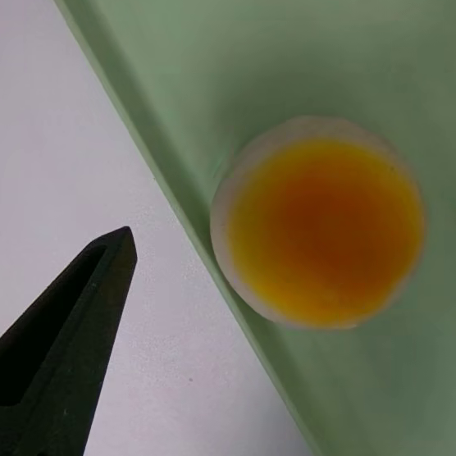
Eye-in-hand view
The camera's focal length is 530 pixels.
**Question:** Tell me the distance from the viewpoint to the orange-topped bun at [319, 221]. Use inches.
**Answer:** 5.9

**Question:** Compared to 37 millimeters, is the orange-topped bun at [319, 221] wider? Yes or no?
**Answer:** Yes.

